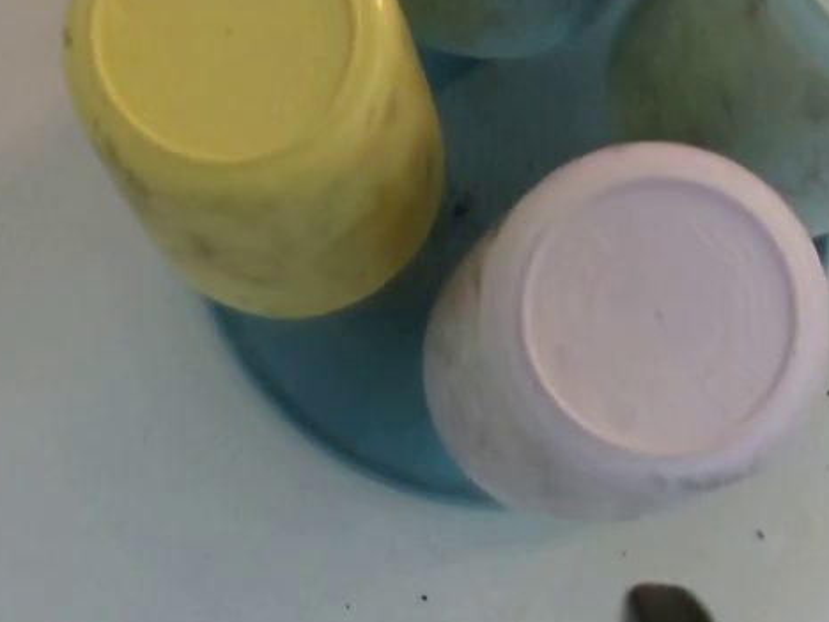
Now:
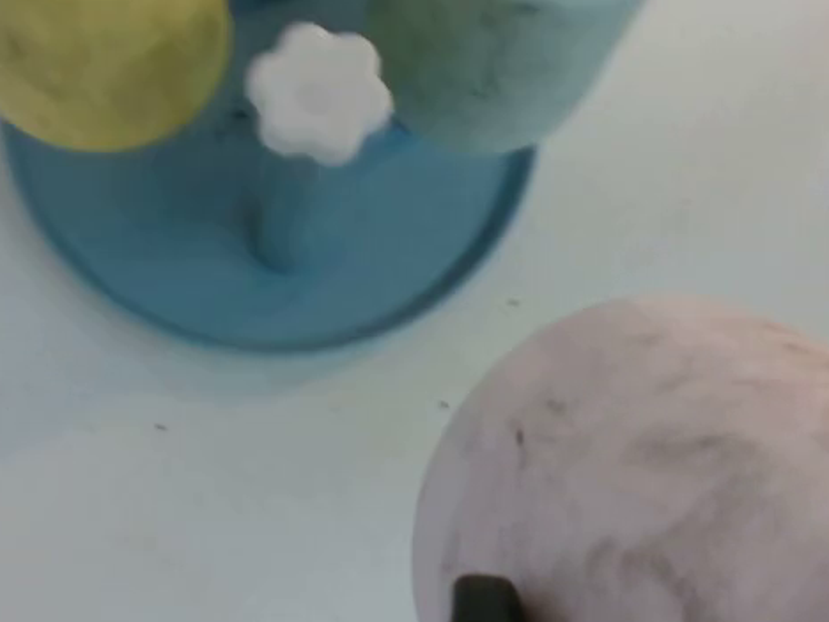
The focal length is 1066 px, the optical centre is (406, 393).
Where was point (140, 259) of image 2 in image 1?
[367, 401]
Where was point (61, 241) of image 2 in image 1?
[277, 393]
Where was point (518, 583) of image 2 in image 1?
moved
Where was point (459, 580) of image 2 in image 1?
on the gripper
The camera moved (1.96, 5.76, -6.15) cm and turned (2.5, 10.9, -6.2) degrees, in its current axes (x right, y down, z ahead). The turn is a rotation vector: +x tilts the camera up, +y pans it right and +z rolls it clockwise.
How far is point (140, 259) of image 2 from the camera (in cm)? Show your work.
Match in image 1: (367, 401)
Lens distortion: small
Corrected for the turn = (367, 401) rotated by (-2.5, -10.9, 6.2) degrees = (157, 433)
Disparity in y = 433 - 259 = 174 px
Pixels from centre = 433 - 393 = 40 px
Depth = (focal length * move down - pixels from centre * move ahead) / disparity = (1066 * 5.76 - 40 * (-6.15)) / 174 = (6140.16 - (-246)) / 174 = 6386.16 / 174 = 36.7 cm
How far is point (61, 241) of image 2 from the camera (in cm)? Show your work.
Match in image 1: (277, 393)
Lens distortion: small
Corrected for the turn = (277, 393) rotated by (-2.5, -10.9, 6.2) degrees = (62, 415)
Disparity in y = 415 - 241 = 174 px
Pixels from centre = 415 - 393 = 22 px
Depth = (focal length * move down - pixels from centre * move ahead) / disparity = (1066 * 5.76 - 22 * (-6.15)) / 174 = (6140.16 - (-135.3)) / 174 = 6275.46 / 174 = 36.1 cm
